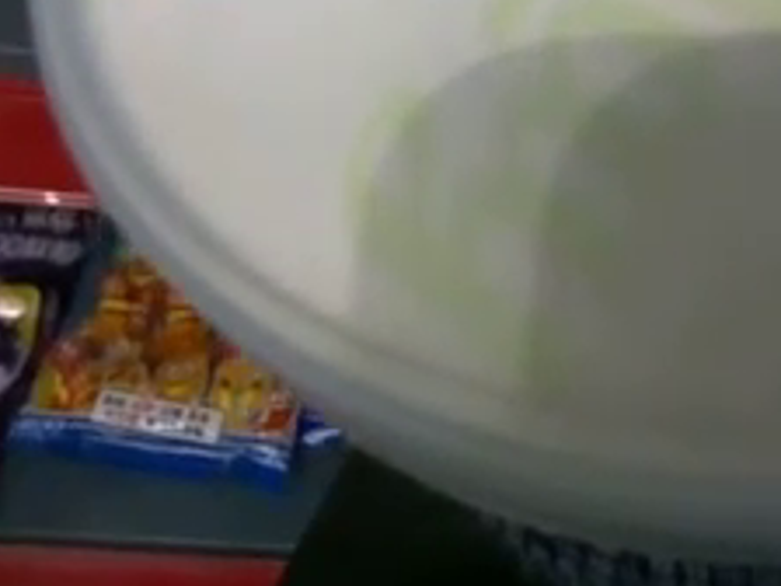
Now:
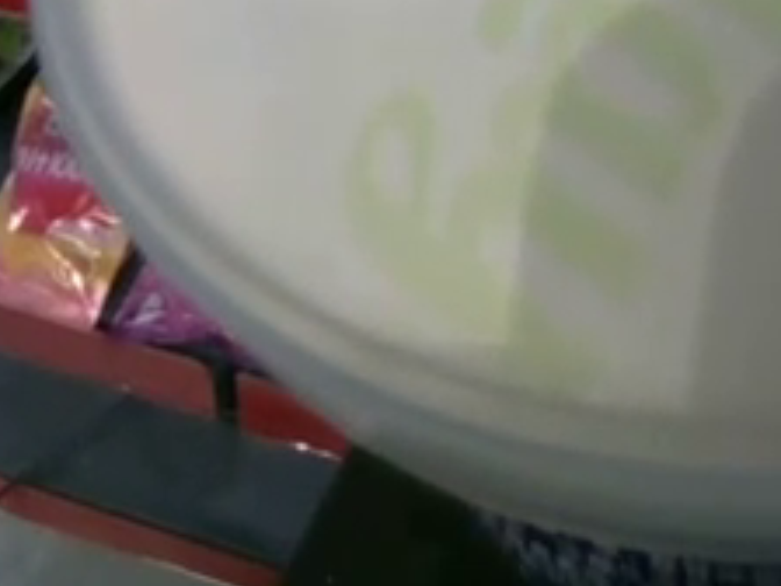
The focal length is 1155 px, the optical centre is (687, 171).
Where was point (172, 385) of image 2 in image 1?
out of view
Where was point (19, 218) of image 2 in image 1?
out of view
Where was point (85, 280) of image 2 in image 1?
out of view
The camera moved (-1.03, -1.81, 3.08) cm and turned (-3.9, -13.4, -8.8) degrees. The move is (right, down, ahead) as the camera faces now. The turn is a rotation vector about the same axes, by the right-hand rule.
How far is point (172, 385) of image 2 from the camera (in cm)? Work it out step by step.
Match in image 1: out of view, so can't triangulate
Estimated depth ~ 72.1 cm
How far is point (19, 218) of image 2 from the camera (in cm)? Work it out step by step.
Match in image 1: out of view, so can't triangulate
Estimated depth ~ 73.7 cm
